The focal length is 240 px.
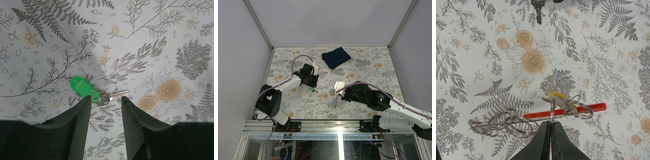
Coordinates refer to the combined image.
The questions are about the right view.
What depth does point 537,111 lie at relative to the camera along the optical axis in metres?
0.388

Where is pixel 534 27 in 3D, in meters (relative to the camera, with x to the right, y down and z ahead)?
(-0.014, -0.089, 0.415)

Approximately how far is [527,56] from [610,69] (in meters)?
0.158

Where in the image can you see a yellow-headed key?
(556, 95)

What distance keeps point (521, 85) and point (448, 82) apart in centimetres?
11.2

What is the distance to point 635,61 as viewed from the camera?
0.461m

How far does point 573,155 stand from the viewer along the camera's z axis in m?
0.088

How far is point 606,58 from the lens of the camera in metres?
0.444

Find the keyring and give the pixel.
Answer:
(503, 124)

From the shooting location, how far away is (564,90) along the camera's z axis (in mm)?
408

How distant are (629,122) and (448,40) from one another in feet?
1.117

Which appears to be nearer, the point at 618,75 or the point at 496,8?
the point at 496,8

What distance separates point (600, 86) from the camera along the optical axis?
43.0 centimetres

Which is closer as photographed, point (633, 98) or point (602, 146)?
point (602, 146)

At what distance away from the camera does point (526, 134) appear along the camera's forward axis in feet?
1.221

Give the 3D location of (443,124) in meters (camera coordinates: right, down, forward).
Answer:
(-0.144, 0.064, 0.346)

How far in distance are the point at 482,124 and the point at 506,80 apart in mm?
78

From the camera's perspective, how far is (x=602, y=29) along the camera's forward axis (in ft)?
1.489

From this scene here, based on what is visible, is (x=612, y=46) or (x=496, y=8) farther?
(x=612, y=46)
